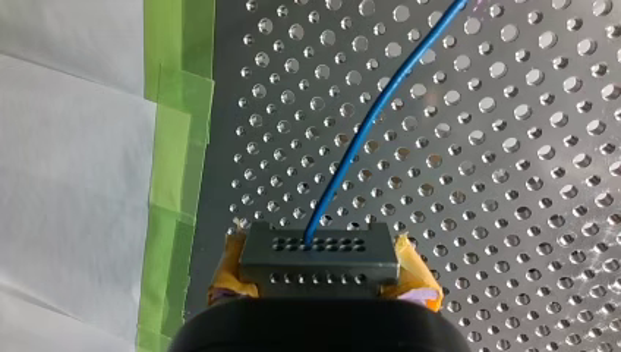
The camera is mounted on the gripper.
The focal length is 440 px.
I want to know how far pixel (541, 112) is from the camera. Give it in cm.
Answer:
~25.3 cm
Taking depth into account, what's the distance between pixel (494, 176) and pixel (201, 222)? Give it in cm.
Answer:
~21.1 cm
Guess how far pixel (201, 222) is from the lens. Give it in cm.
Answer:
~33.9 cm
